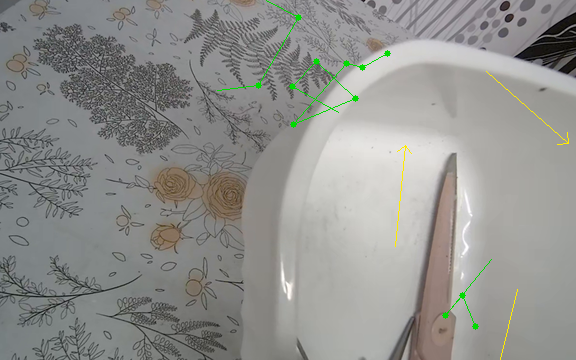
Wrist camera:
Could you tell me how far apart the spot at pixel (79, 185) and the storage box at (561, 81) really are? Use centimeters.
24.8 cm

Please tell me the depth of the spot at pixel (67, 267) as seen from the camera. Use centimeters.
18.3 cm

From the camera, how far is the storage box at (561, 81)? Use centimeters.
11.8 cm

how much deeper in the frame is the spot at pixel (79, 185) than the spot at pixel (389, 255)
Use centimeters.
4.9 cm

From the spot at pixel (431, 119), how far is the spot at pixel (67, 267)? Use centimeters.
20.9 cm

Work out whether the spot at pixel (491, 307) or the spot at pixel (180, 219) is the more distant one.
The spot at pixel (180, 219)

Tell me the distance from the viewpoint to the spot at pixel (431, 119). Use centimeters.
15.4 cm

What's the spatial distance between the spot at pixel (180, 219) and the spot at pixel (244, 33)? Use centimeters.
19.9 cm

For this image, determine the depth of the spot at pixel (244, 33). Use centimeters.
33.5 cm

